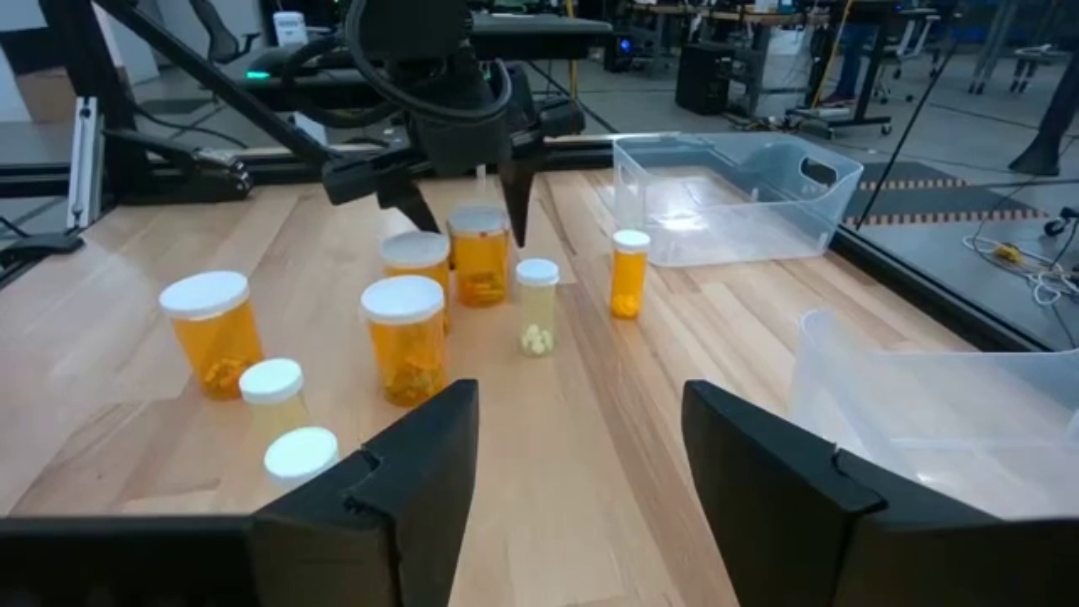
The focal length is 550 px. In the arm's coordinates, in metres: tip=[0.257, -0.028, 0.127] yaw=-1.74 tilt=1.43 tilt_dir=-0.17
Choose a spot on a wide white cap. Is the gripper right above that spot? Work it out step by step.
Wide white cap: at (272, 381)
Going straight down, the gripper lands: below the image
Error right in the image ≈ -0.132 m
Error up in the image ≈ 0.115 m
Image right, in the arm's axes = (cos(yaw), sin(yaw)) = (cos(-1.74), sin(-1.74)) = (-0.168, -0.986)
Image up, in the arm's axes = (-sin(yaw), cos(yaw)) = (0.986, -0.168)
Move = error right * image right + error up * image up = -0.132 * (-0.168, -0.986) + 0.115 * (0.986, -0.168) = (0.136, 0.111) m
Goal = tip + move = (0.257, -0.028) + (0.136, 0.111) = (0.393, 0.083) m
Length of the move = sqrt(0.136^2 + 0.111^2) = 0.176 m
Lined up (within 0.02 m)? 0.176 >= 0.02, so no
